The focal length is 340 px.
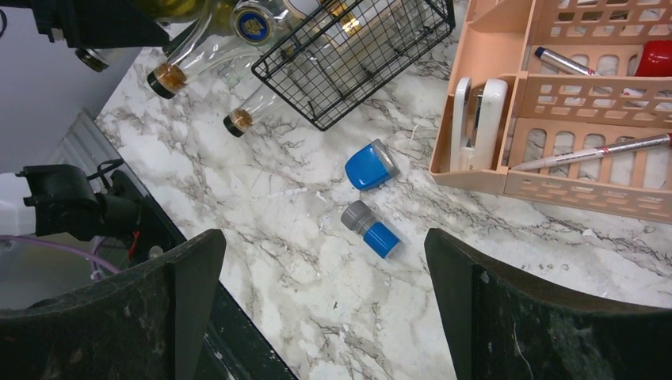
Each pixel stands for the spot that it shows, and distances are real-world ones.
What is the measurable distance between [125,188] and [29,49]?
0.895ft

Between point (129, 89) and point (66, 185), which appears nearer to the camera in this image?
point (66, 185)

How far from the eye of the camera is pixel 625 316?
0.048 meters

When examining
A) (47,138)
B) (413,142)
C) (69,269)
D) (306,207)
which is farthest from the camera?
(47,138)

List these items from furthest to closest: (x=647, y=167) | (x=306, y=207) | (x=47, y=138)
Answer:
1. (x=47, y=138)
2. (x=306, y=207)
3. (x=647, y=167)

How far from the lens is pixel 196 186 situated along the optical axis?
50.7 cm

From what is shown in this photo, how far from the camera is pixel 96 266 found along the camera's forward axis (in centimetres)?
55.6

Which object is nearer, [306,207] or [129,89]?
[306,207]

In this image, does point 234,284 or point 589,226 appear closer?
point 589,226

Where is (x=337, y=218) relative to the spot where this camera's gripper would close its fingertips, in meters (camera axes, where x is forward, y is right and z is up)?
(0.257, 0.005, -0.013)

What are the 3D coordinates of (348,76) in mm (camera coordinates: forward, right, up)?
(383, 12, 129)

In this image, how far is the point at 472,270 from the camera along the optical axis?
100 millimetres

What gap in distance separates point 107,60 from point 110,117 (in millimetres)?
353

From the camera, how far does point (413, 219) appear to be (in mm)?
371

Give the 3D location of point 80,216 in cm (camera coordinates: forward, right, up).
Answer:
(43.7, -33.2, -3.1)

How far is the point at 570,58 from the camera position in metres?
0.336

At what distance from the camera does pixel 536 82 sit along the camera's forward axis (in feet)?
0.902

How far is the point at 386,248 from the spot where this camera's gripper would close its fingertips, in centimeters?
21.2

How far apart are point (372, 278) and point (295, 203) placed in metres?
0.135

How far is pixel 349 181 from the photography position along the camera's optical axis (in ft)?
1.344

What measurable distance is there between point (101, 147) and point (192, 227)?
0.287 metres

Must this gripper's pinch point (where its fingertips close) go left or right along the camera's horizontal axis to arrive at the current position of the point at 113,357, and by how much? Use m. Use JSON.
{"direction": "left", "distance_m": 0.044}

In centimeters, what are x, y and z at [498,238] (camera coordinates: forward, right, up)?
(33.4, 15.7, -4.5)

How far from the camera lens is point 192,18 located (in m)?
0.335

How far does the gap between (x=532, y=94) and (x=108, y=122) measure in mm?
683

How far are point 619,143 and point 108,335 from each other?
38.0cm

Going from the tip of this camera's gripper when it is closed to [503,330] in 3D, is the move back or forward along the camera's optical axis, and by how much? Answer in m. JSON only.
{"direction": "back", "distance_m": 0.067}
